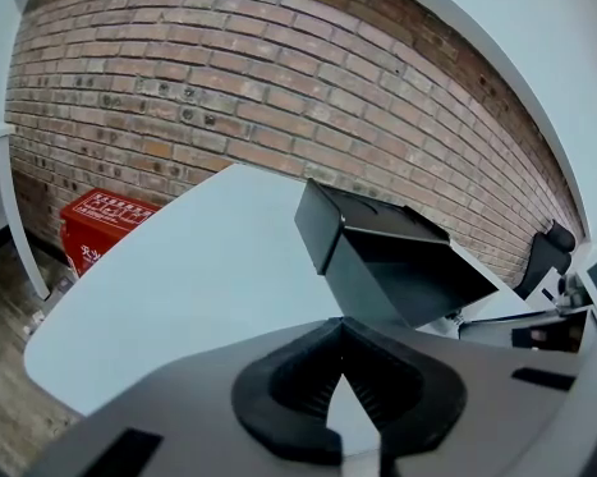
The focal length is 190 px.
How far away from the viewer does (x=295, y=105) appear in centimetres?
47.1

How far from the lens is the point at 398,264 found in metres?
0.29

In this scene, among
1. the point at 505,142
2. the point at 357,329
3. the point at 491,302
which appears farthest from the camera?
the point at 505,142

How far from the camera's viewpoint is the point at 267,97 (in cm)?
46.0

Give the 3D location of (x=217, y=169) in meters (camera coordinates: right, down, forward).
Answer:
(-0.252, -0.205, 0.562)

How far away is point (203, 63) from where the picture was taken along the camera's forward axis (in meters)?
0.40

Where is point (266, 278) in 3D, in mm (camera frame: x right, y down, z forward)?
(-35, 43, 210)

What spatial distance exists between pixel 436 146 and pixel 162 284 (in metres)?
0.78

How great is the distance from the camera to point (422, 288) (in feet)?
0.82

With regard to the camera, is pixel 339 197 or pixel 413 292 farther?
pixel 339 197

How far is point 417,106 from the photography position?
0.45 metres

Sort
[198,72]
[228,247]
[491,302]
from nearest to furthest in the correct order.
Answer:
[228,247]
[491,302]
[198,72]

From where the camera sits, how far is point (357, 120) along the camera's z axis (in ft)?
1.60

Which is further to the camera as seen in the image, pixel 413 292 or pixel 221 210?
pixel 221 210

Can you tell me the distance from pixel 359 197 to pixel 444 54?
2.056 ft

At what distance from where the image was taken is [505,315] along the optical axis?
239 millimetres

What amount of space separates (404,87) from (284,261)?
61.8 centimetres

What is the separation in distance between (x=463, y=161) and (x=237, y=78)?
0.83m

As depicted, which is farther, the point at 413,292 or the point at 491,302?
the point at 491,302

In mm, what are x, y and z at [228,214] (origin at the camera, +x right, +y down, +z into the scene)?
(-109, -36, 296)

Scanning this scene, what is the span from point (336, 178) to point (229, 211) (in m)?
0.39

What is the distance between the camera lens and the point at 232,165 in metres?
0.52

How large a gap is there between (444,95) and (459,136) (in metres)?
0.17
